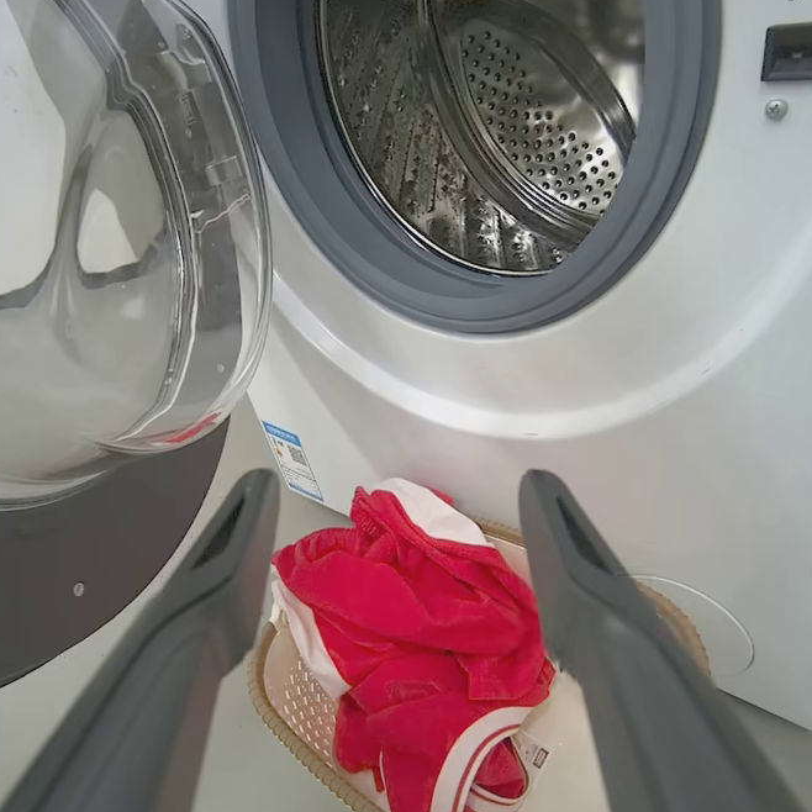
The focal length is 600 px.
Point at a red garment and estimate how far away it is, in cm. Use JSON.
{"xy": [426, 613], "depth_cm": 44.1}
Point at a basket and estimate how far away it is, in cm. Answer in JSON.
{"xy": [300, 702], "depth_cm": 45.7}
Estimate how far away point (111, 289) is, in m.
0.28
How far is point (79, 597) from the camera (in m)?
0.32
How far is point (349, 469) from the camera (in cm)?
64.4
